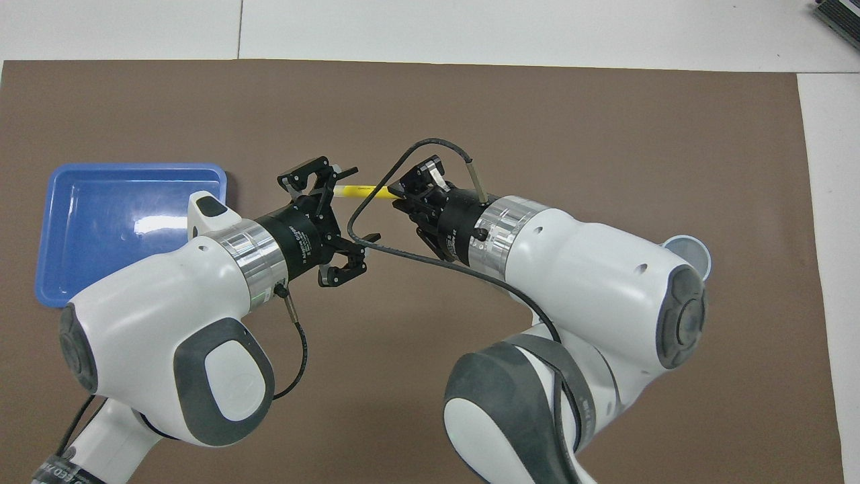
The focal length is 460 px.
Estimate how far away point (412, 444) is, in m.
0.825
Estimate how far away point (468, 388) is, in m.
0.329
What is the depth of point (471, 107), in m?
0.928
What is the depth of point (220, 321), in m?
0.401
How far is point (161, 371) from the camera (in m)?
0.366
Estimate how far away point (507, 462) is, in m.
0.313
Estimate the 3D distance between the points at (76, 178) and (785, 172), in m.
1.381
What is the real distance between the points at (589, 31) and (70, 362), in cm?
99.7
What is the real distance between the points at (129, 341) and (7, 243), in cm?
78.4
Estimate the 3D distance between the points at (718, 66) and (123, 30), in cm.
121.5
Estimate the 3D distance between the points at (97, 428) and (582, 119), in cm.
89.5
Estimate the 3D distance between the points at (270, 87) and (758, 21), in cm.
101.5
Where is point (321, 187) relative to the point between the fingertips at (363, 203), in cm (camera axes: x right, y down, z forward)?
-4.1, -1.3, -6.2
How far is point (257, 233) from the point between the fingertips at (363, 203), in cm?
18.3
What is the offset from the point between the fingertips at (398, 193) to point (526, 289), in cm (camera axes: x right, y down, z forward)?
11.9, 10.0, -19.9
